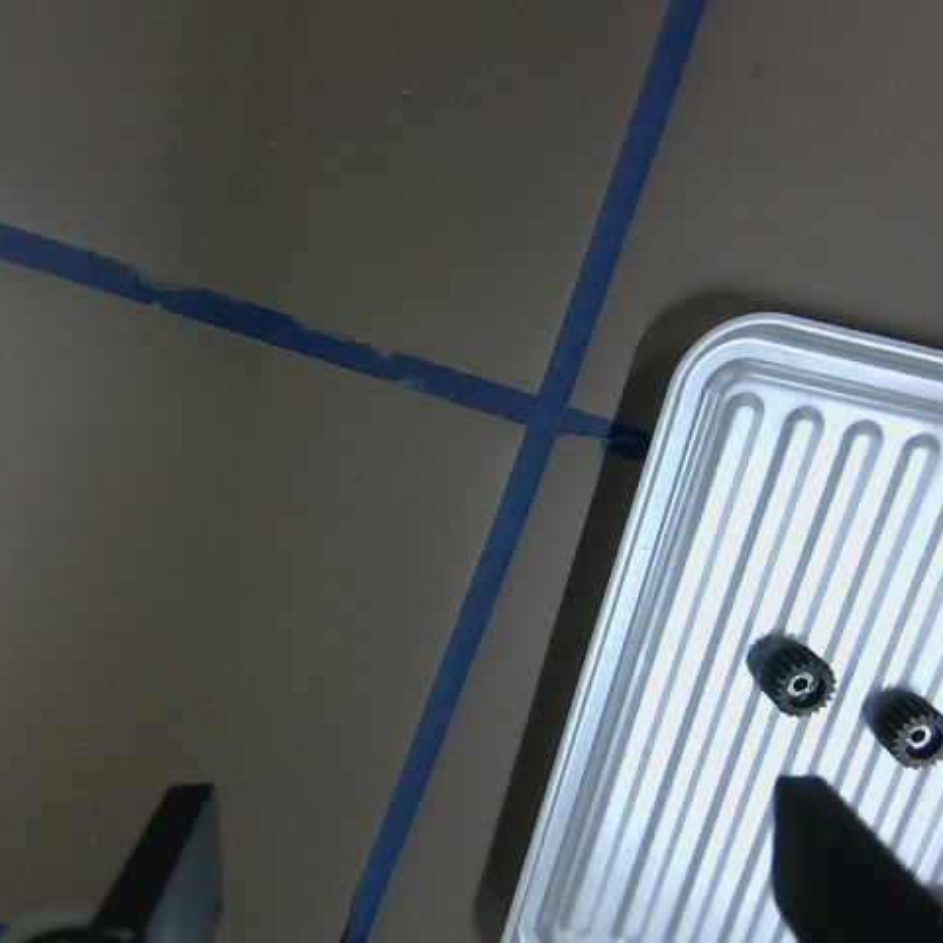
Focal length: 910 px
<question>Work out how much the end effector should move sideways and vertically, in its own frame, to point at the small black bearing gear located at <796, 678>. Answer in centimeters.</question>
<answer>To line the gripper up with the small black bearing gear located at <796, 678> in its own frame, it should move 11.2 cm right and 2.4 cm down.</answer>
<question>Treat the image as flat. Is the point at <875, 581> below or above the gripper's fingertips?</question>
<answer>In the image, the point at <875, 581> is above the gripper's fingertips.</answer>
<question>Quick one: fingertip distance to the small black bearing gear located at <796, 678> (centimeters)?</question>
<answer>It measures 18.1 cm.</answer>
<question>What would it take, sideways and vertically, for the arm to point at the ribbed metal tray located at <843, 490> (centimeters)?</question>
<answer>12.3 cm right and 4.0 cm up, then it's aligned.</answer>
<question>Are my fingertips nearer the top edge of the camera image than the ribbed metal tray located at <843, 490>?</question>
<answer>No.</answer>
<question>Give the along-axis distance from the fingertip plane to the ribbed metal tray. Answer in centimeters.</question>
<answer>Roughly 13.7 cm ahead of the tips.</answer>
